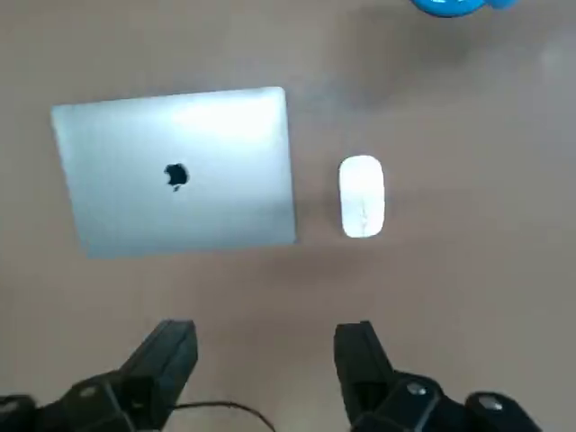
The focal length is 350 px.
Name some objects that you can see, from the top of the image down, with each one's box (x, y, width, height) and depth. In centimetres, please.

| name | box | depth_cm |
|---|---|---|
| silver laptop | [52, 87, 244, 170] | 46.9 |
| white computer mouse | [339, 156, 46, 82] | 46.6 |

